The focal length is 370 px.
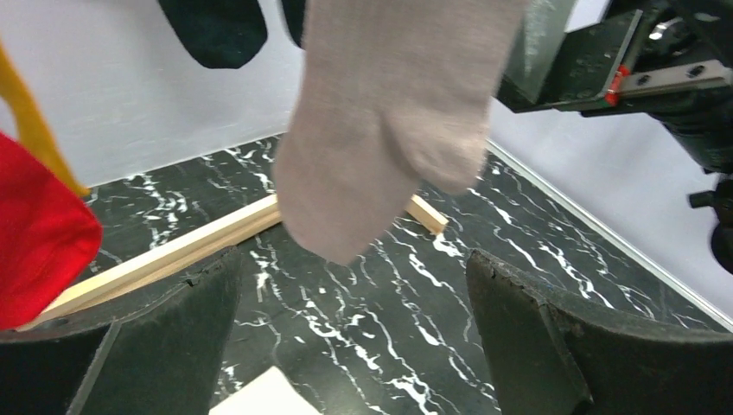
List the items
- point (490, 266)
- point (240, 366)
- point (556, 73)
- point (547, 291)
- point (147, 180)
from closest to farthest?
point (547, 291) → point (490, 266) → point (556, 73) → point (240, 366) → point (147, 180)

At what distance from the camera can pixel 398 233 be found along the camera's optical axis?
48.1 centimetres

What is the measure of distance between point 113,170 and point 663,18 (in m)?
0.516

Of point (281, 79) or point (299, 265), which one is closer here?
point (299, 265)

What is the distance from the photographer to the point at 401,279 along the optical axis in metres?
0.433

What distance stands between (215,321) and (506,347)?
0.091 meters

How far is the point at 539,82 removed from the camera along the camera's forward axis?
0.692 feet

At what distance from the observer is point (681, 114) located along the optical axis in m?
0.199

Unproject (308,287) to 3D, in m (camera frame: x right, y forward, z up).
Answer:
(-0.055, 0.402, -0.082)

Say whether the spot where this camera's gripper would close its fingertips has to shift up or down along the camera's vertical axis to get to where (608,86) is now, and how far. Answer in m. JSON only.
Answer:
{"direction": "up", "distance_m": 0.079}

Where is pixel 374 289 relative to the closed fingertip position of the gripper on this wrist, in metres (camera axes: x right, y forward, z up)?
(0.019, 0.268, -0.069)

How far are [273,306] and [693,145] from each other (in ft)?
1.165

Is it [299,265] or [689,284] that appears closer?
[299,265]

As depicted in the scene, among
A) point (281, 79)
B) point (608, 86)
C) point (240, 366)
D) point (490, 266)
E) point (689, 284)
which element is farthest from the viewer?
point (689, 284)

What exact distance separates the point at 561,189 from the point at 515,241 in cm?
22.1

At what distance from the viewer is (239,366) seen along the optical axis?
1.097 feet

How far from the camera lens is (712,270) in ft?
1.736

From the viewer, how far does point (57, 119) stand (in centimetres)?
37.3

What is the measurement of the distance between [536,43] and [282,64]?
0.377 m

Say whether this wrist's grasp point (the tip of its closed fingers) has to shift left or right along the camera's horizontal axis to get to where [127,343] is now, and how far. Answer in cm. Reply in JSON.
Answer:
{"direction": "left", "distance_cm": 4.5}

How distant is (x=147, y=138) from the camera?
0.445 m

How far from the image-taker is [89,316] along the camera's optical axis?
79 mm

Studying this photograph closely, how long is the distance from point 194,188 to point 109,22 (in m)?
0.192

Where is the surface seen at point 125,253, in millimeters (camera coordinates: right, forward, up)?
(-244, 387, -44)

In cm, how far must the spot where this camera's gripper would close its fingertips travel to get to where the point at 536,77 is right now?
15.0

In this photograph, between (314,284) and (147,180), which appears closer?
(314,284)

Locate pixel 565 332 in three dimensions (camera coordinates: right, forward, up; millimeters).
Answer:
(44, 79, -26)
